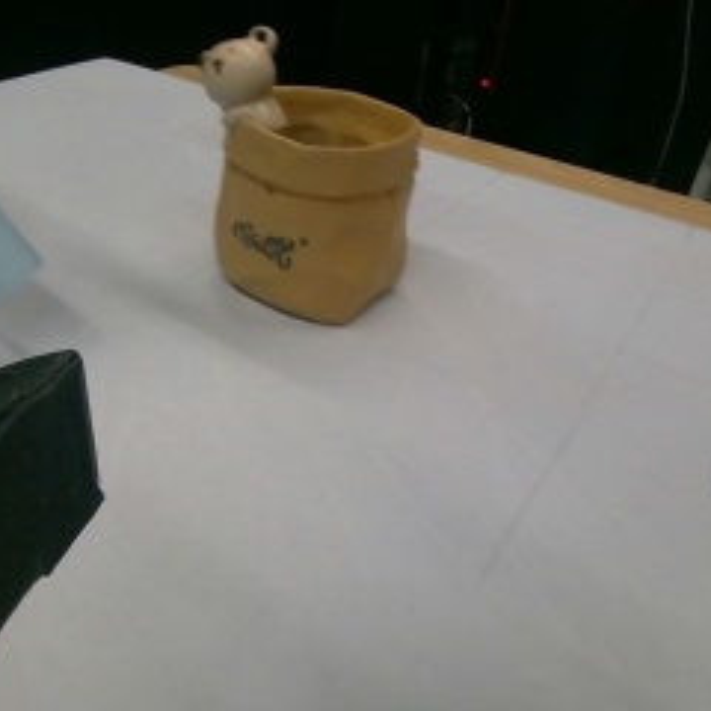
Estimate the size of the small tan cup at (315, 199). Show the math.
True size ≈ 10.1 cm
Edges: (300, 315), (330, 89)
Apparent size = √((330 - 300)² + (315 - 89)²) = 228 px
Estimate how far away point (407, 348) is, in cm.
26.2
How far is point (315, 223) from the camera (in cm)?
24.3
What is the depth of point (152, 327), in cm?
26.5
